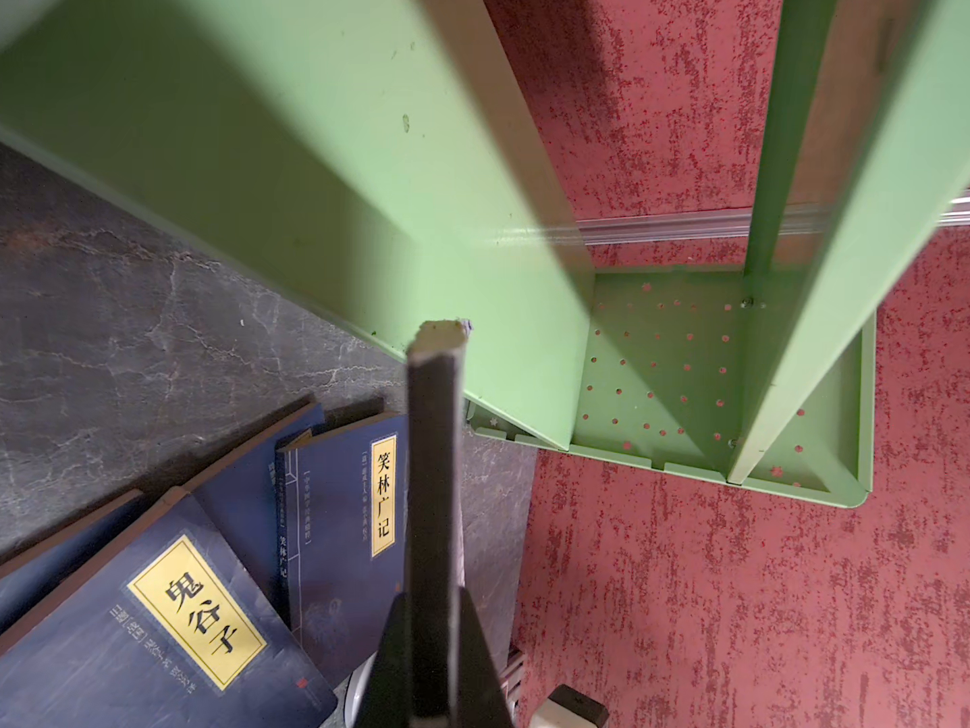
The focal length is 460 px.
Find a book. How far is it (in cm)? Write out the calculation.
Pixel: (342, 469)
Edges: (342, 427), (342, 680)
Size in pixels = 680 - 427 = 253 px
Actual size ~ 18.6 cm
Distance = focal length * actual size / size in pixels = 460 * 18.6 / 253 = 33.8 cm
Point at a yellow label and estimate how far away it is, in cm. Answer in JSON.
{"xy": [175, 587], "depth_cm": 23.0}
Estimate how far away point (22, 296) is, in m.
0.20
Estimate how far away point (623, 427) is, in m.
0.47
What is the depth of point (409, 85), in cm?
20.4
